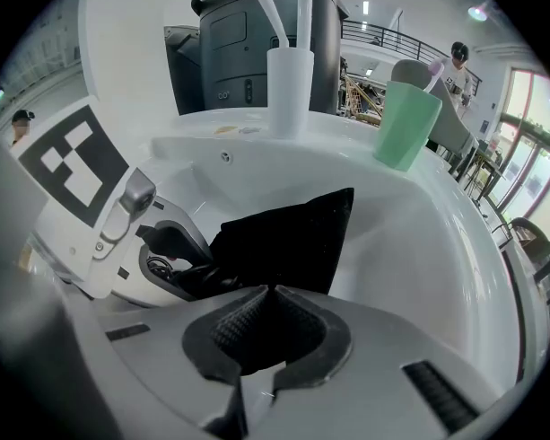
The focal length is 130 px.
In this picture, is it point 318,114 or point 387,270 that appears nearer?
point 387,270

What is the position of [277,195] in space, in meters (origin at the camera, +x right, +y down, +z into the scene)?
(0.004, -0.039, 0.208)

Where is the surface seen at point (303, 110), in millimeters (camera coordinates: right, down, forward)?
(37, -137, 140)

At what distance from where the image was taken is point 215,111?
24.2 centimetres

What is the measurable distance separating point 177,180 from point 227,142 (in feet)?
0.432

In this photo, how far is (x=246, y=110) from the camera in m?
0.218

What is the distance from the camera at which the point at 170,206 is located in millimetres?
126

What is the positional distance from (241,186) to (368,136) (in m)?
0.223

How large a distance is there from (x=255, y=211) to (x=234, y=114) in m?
0.207

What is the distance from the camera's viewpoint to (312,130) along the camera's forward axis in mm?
186

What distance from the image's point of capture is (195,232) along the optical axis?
5.90 inches

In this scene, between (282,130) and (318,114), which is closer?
(282,130)

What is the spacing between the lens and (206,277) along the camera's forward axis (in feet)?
0.451

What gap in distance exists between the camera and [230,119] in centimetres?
23.4

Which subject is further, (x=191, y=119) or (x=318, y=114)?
(x=191, y=119)

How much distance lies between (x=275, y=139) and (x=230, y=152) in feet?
0.258

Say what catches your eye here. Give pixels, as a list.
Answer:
- dark machine (253, 42)
- white tumbler (288, 91)
- bag (297, 231)
- green cup (405, 118)

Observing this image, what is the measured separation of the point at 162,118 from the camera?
0.293 m
